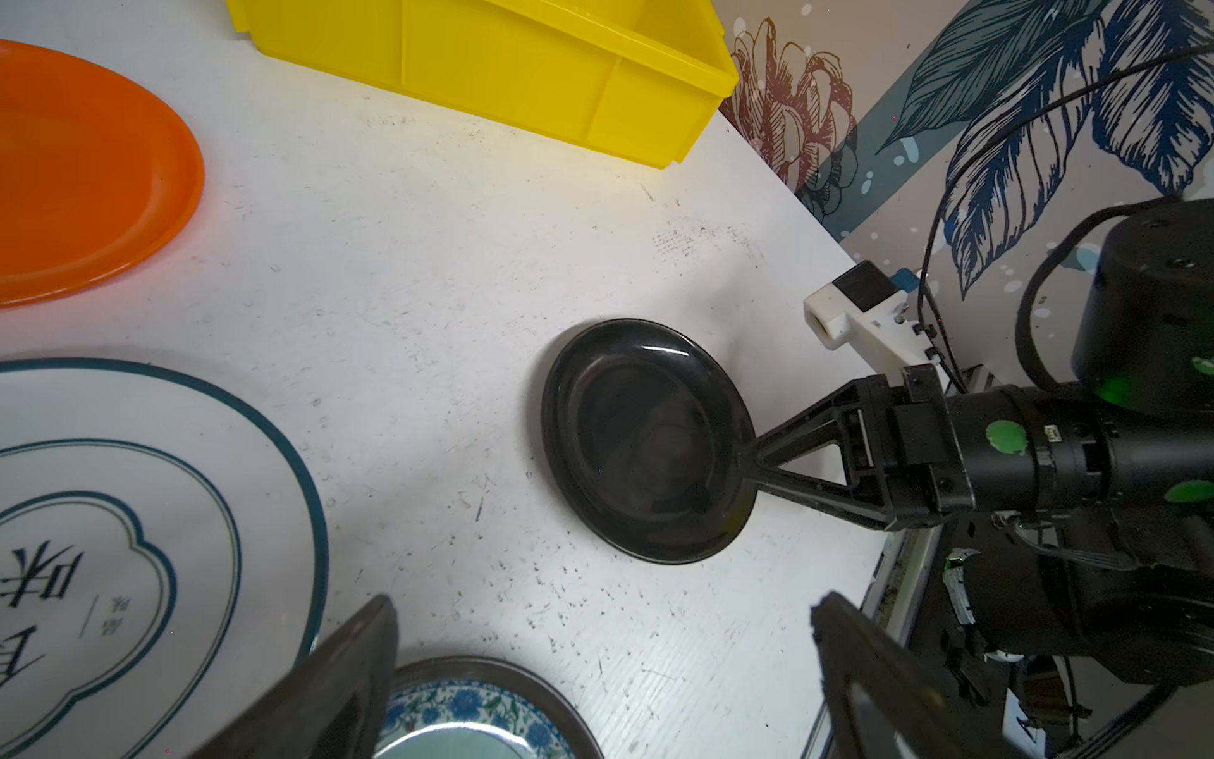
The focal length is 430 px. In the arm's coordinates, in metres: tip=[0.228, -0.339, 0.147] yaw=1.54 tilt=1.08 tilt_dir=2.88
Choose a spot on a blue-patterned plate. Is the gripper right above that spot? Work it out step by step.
Blue-patterned plate: at (470, 707)
Spot straight below the gripper: (489, 635)
Error right in the picture ≈ -0.005 m
Error up in the picture ≈ -0.025 m
Picture right, in the arm's axes = (cos(yaw), sin(yaw)) = (cos(1.54), sin(1.54)) = (0.031, 1.000)
Picture up, in the arm's axes = (-sin(yaw), cos(yaw)) = (-1.000, 0.031)
Move = error right · picture right + error up · picture up = -0.005 · (0.031, 1.000) + (-0.025) · (-1.000, 0.031) = (0.025, -0.006) m
New position = tip + move = (0.228, -0.339) + (0.025, -0.006) = (0.253, -0.345) m
Distance to move = √(0.025² + (-0.006)²) = 0.026 m
Lined up (within 0.02 m)? 0.026 ≥ 0.02, so no
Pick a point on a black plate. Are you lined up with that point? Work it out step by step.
Black plate: at (647, 425)
Spot straight below the gripper: (489, 635)
Error right in the picture ≈ 0.087 m
Error up in the picture ≈ 0.115 m
Picture right, in the arm's axes = (cos(yaw), sin(yaw)) = (cos(1.54), sin(1.54)) = (0.031, 1.000)
Picture up, in the arm's axes = (-sin(yaw), cos(yaw)) = (-1.000, 0.031)
Move = error right · picture right + error up · picture up = 0.087 · (0.031, 1.000) + 0.115 · (-1.000, 0.031) = (-0.112, 0.091) m
New position = tip + move = (0.228, -0.339) + (-0.112, 0.091) = (0.116, -0.248) m
Distance to move = √((-0.112)² + 0.091²) = 0.144 m
Lined up (within 0.02 m)? 0.144 ≥ 0.02, so no
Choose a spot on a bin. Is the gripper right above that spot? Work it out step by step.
Bin: at (609, 74)
Spot straight below the gripper: (489, 635)
Error right in the picture ≈ 0.027 m
Error up in the picture ≈ 0.351 m
Picture right, in the arm's axes = (cos(yaw), sin(yaw)) = (cos(1.54), sin(1.54)) = (0.031, 1.000)
Picture up, in the arm's axes = (-sin(yaw), cos(yaw)) = (-1.000, 0.031)
Move = error right · picture right + error up · picture up = 0.027 · (0.031, 1.000) + 0.351 · (-1.000, 0.031) = (-0.350, 0.038) m
New position = tip + move = (0.228, -0.339) + (-0.350, 0.038) = (-0.122, -0.301) m
Distance to move = √((-0.350)² + 0.038²) = 0.352 m
Lined up (within 0.02 m)? 0.352 ≥ 0.02, so no
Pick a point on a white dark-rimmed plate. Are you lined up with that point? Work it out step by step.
White dark-rimmed plate: at (166, 549)
Spot straight below the gripper: (489, 635)
Error right in the picture ≈ -0.130 m
Error up in the picture ≈ 0.025 m
Picture right, in the arm's axes = (cos(yaw), sin(yaw)) = (cos(1.54), sin(1.54)) = (0.031, 1.000)
Picture up, in the arm's axes = (-sin(yaw), cos(yaw)) = (-1.000, 0.031)
Move = error right · picture right + error up · picture up = -0.130 · (0.031, 1.000) + 0.025 · (-1.000, 0.031) = (-0.029, -0.129) m
New position = tip + move = (0.228, -0.339) + (-0.029, -0.129) = (0.199, -0.468) m
Distance to move = √((-0.029)² + (-0.129)²) = 0.132 m
Lined up (within 0.02 m)? 0.132 ≥ 0.02, so no
